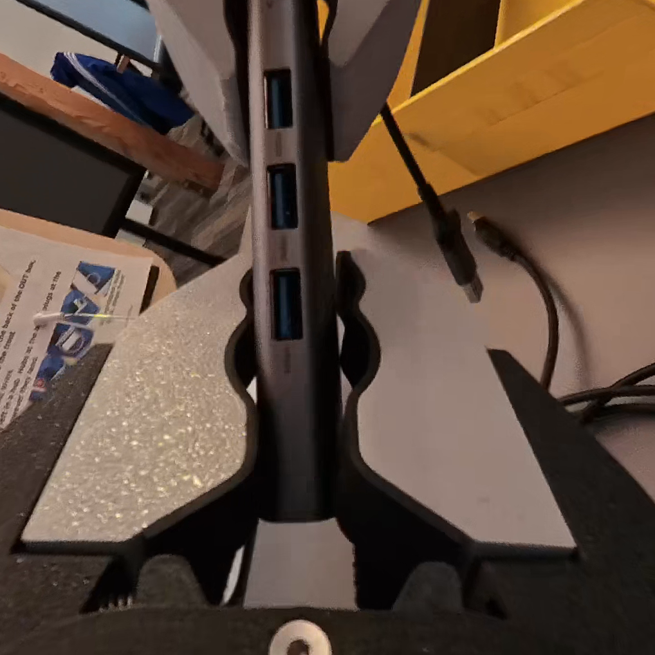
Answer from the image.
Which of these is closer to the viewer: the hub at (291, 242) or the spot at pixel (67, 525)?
the spot at pixel (67, 525)
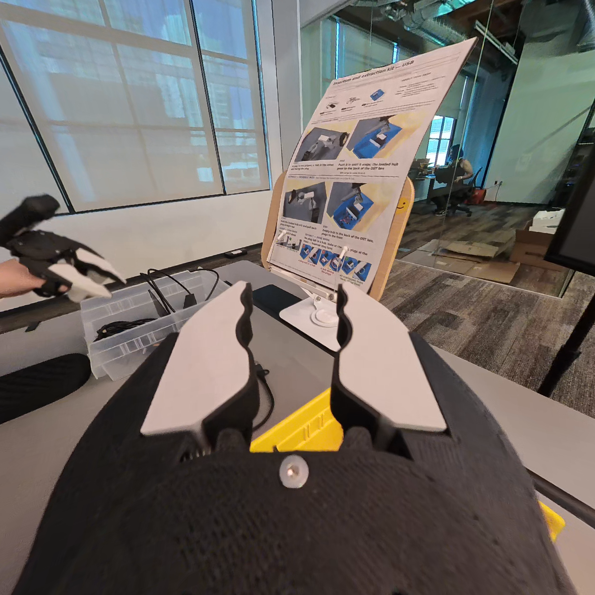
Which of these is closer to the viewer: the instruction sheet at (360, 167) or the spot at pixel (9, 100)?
the instruction sheet at (360, 167)
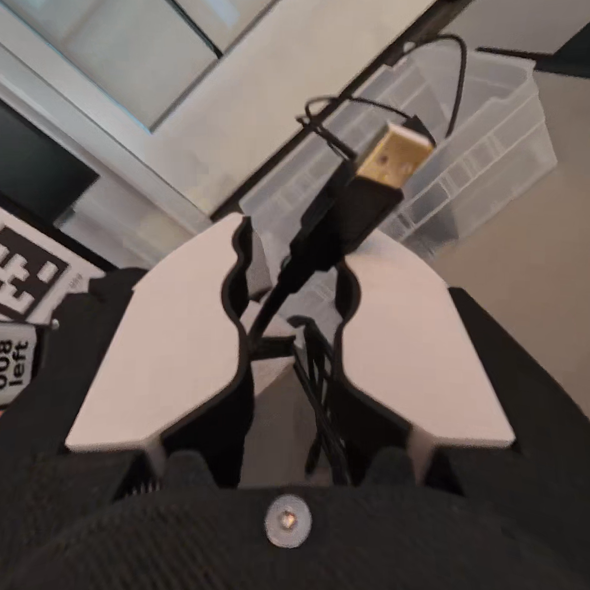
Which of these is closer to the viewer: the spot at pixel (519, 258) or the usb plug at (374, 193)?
the usb plug at (374, 193)
